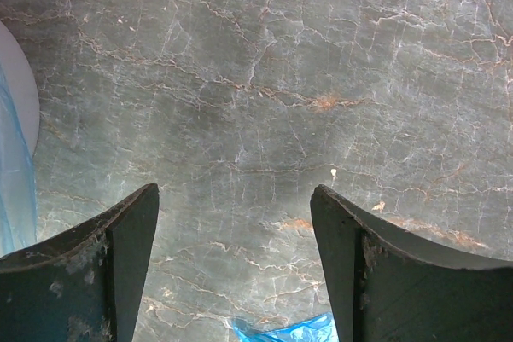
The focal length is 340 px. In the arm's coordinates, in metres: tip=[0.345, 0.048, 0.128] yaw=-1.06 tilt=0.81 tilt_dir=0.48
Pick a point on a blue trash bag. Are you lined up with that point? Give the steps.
Blue trash bag: pixel (314, 337)
Spot straight below the gripper: (230, 164)
Gap right in the image ≈ 0.070 m
Gap up in the image ≈ -0.148 m
Image right, in the arm's axes = (cos(yaw), sin(yaw)) = (cos(-1.06), sin(-1.06)) = (0.489, -0.872)
Image up, in the arm's axes = (-sin(yaw), cos(yaw)) = (0.872, 0.489)
Move = gap right × image right + gap up × image up = 0.070 × (0.489, -0.872) + (-0.148) × (0.872, 0.489) = (-0.095, -0.133) m
New position = tip + move = (0.345, 0.048) + (-0.095, -0.133) = (0.250, -0.085) m
Length of the move = √((-0.095)² + (-0.133)²) = 0.163 m
Lined up (within 0.02 m)? 0.163 ≥ 0.02, so no
